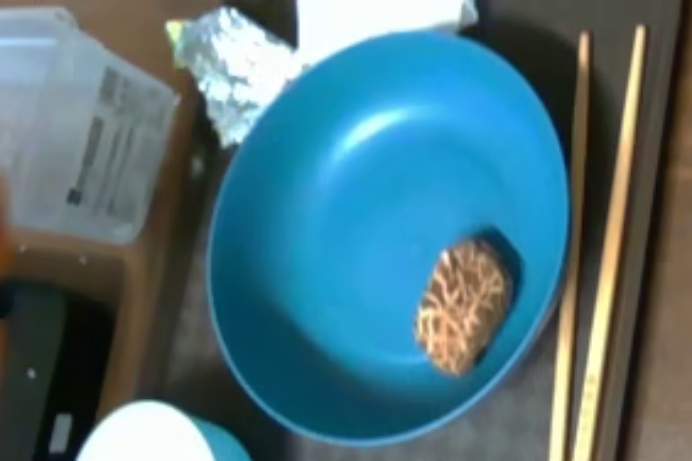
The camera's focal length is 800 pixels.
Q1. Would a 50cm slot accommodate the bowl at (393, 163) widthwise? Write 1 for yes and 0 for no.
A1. 1

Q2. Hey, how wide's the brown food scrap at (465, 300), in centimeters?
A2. 4.0

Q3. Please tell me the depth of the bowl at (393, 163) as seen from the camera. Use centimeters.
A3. 43.8

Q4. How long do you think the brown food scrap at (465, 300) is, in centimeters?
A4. 6.3

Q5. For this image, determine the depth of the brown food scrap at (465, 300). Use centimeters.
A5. 37.5

